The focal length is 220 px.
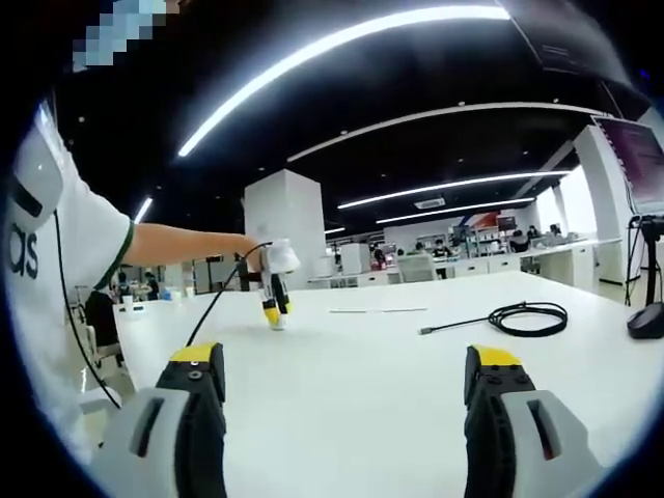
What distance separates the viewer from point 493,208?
5099 mm

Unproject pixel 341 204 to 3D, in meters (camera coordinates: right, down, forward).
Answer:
(-0.052, -1.232, 5.482)

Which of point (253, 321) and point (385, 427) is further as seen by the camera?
point (253, 321)

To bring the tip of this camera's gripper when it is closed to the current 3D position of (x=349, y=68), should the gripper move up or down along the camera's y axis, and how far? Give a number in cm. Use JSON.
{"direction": "up", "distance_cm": 198.1}

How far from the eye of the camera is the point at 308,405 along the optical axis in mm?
190

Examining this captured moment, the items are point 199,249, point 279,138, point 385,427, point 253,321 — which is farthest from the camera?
point 279,138

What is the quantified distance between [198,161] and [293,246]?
2.174 metres

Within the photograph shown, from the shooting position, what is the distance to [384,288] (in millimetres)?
1098

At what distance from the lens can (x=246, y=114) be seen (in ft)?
6.918

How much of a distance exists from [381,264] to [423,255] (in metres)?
1.227

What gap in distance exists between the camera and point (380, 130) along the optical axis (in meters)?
2.872

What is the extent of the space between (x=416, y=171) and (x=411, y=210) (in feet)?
4.364

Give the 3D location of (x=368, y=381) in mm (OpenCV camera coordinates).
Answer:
(30, 156, 233)

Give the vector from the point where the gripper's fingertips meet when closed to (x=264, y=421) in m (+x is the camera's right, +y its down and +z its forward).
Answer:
(-0.089, 0.109, 0.028)

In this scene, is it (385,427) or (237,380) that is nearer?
(385,427)

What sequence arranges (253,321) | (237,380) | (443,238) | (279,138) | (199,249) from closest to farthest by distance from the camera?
1. (237,380)
2. (199,249)
3. (253,321)
4. (279,138)
5. (443,238)

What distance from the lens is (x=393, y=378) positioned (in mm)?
232

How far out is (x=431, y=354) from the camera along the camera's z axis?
0.279m

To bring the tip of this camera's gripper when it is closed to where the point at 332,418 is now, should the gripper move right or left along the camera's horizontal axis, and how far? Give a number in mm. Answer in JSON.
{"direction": "left", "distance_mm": 22}

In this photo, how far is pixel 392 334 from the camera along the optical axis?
15.67 inches

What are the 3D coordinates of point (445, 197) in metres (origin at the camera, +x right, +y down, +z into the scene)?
(2.669, -1.463, 5.188)

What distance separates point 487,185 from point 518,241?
9.390 feet

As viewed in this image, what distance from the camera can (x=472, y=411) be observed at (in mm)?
60

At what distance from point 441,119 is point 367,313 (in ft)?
10.518

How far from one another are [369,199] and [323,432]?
5378mm

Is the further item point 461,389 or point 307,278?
point 307,278

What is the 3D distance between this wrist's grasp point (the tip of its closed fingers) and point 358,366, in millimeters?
185
